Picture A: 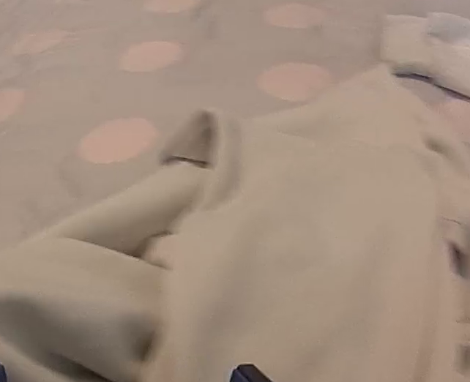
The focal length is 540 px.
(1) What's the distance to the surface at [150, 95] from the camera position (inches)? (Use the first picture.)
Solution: Estimated at 22.3 inches.
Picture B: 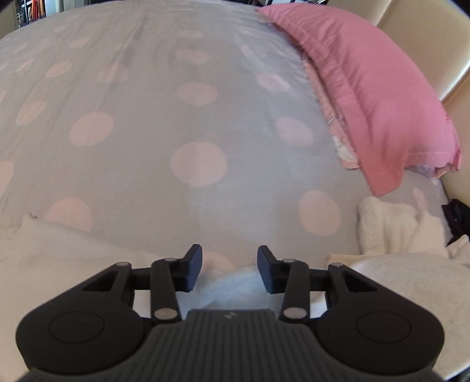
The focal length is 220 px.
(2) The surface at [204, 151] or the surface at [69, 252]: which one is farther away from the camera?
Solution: My answer is the surface at [204, 151].
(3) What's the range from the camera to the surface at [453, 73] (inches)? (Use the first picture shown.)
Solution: The camera is 20.8 inches from the surface at [453, 73].
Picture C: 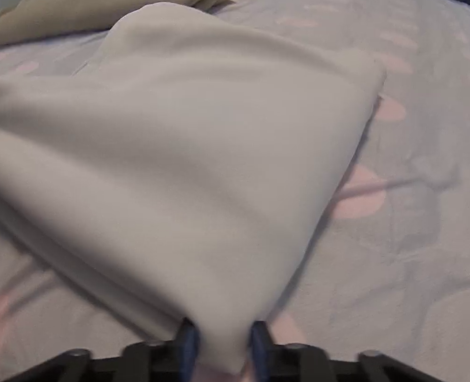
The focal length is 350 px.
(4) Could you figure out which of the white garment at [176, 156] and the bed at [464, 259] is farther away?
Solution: The bed is further.
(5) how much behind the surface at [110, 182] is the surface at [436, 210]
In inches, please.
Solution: Around 2.9 inches deeper.
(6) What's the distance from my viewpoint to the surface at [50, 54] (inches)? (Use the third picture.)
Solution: The camera is 19.2 inches from the surface at [50, 54].
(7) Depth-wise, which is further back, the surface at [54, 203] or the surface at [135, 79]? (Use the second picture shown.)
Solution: the surface at [135, 79]
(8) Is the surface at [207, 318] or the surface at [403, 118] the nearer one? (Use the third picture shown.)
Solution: It looks like the surface at [207, 318] is nearer.
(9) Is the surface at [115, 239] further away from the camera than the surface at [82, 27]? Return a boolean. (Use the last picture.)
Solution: False
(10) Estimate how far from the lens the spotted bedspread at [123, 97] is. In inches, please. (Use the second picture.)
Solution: Around 12.3 inches.
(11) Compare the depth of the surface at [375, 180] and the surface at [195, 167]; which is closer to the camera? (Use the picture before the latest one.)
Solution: the surface at [195, 167]
